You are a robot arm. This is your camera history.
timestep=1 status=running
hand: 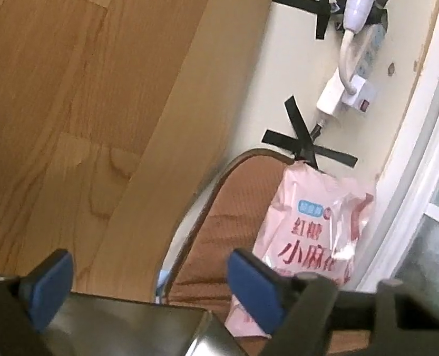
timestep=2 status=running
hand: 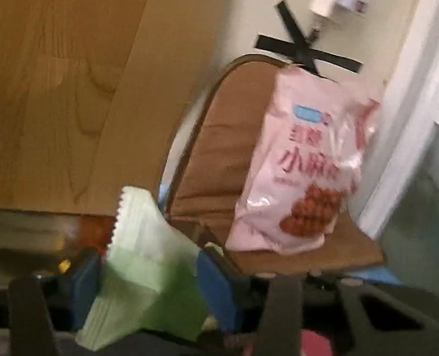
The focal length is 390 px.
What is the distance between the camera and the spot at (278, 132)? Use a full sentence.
The distance between the camera and the spot at (278, 132) comes out to 44.1 centimetres.
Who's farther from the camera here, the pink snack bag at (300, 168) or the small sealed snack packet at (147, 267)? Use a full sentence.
Between the pink snack bag at (300, 168) and the small sealed snack packet at (147, 267), the object deeper in the scene is the pink snack bag.
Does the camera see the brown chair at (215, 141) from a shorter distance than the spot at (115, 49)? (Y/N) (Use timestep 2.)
N
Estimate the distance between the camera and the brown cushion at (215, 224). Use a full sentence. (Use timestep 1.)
The brown cushion at (215, 224) lies at roughly 48.9 centimetres from the camera.
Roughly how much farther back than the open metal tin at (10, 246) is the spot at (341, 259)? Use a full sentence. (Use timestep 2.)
Measured from the camera, the spot at (341, 259) sits behind the open metal tin at (10, 246) by 27.2 centimetres.
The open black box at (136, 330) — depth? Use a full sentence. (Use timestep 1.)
The open black box at (136, 330) has a depth from the camera of 31.5 centimetres.
